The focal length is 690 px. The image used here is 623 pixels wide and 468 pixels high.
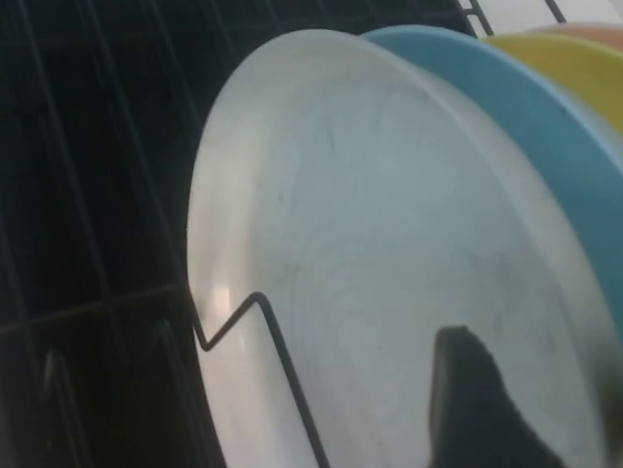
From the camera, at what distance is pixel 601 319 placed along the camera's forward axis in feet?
0.425

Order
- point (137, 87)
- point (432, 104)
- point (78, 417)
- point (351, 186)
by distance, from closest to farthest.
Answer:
point (432, 104) < point (351, 186) < point (78, 417) < point (137, 87)

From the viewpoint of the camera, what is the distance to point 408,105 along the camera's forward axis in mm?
157

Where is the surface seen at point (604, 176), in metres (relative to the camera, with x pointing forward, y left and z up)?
(0.136, -0.056, 0.011)

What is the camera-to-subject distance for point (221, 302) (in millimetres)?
257

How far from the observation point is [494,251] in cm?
14.7

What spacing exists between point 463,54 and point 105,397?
17.9 centimetres

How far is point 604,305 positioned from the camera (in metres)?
0.132

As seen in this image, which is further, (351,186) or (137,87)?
(137,87)

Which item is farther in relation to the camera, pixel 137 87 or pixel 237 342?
pixel 137 87

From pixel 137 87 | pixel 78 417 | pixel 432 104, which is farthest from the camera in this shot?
pixel 137 87

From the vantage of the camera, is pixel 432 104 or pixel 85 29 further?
pixel 85 29

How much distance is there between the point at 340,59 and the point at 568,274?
7.5cm

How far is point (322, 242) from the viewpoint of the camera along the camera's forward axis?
0.208 meters

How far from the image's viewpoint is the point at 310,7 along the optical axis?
0.372m

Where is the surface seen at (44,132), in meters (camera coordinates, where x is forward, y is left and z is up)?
(0.293, 0.112, 0.043)

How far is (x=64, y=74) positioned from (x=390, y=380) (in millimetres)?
208

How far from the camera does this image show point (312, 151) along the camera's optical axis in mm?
202

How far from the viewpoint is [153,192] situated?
0.296 m

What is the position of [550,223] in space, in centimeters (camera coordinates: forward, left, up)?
(13.5, -4.6, 0.2)

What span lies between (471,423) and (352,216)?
115 millimetres

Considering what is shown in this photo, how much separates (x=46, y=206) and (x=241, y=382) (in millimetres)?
108

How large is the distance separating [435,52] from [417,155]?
0.078 feet
